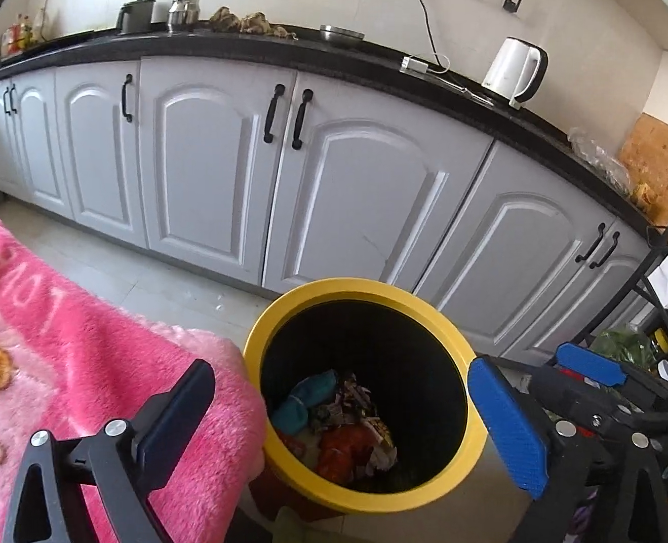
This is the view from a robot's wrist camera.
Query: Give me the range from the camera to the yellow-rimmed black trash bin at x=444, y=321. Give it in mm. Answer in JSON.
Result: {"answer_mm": 376}
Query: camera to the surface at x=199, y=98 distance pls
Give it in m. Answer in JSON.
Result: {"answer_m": 0.545}
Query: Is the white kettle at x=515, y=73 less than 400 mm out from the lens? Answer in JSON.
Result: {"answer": false}
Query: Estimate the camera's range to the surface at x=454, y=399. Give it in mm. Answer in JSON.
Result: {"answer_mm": 334}
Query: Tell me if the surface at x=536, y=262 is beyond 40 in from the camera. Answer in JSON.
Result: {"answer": false}
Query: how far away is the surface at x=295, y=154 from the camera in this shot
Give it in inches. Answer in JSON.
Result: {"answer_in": 23.8}
